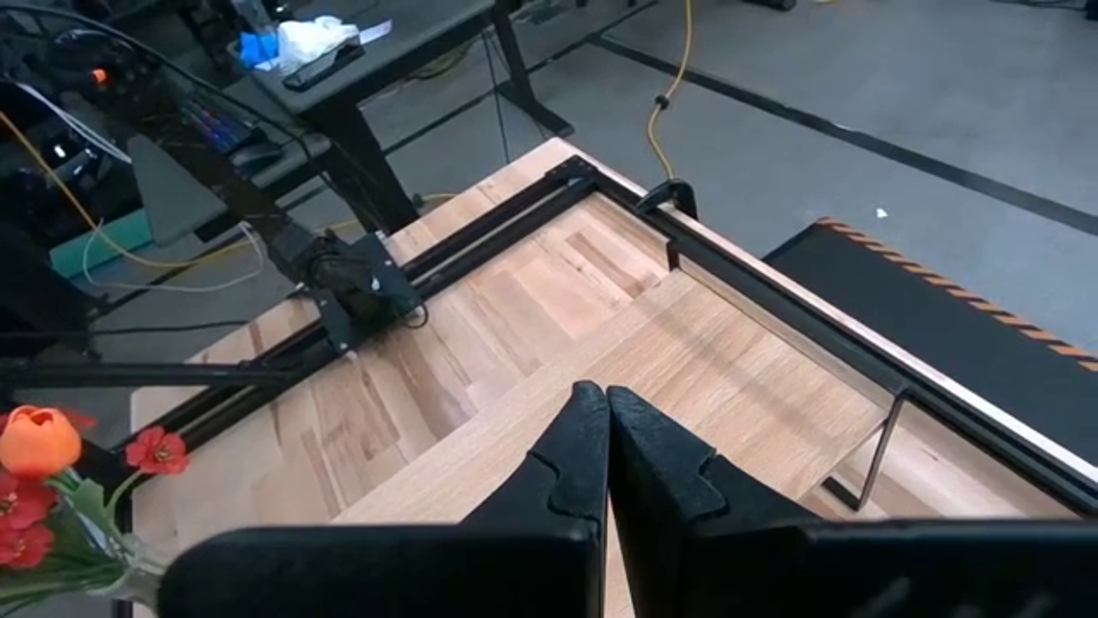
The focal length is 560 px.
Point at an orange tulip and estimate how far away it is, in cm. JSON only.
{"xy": [40, 440], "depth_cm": 31.1}
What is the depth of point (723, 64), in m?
2.752
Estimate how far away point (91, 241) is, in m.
2.828
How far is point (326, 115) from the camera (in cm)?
103.3
